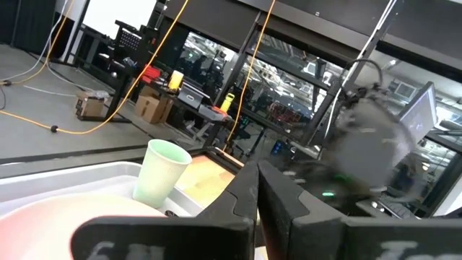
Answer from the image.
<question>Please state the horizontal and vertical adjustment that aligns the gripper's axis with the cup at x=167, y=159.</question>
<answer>118mm to the left / 118mm down</answer>
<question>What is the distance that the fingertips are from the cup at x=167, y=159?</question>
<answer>around 299mm</answer>
